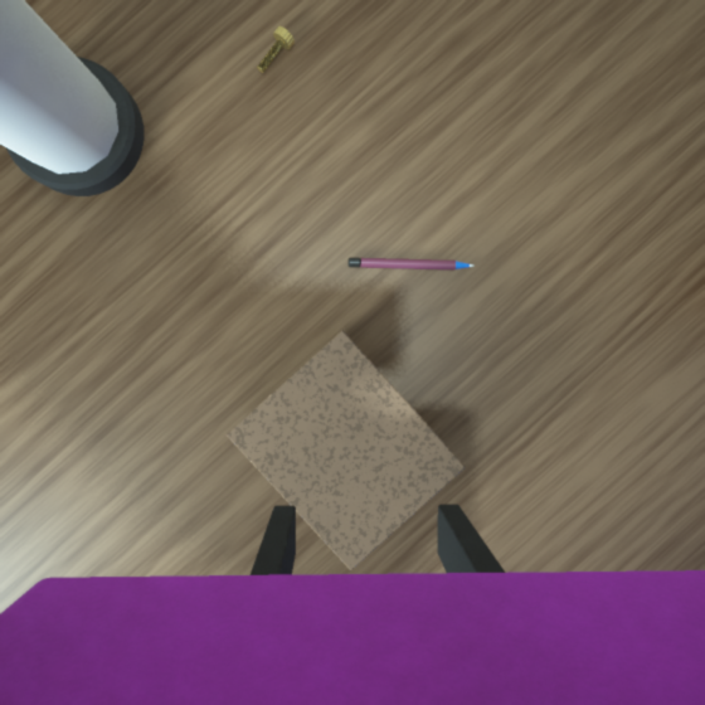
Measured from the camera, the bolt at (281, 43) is 36.3 cm away.
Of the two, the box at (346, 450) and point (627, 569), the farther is point (627, 569).
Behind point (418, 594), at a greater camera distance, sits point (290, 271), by 30.5 cm.
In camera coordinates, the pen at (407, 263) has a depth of 37.2 cm.
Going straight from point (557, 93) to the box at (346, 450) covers 29.8 cm.
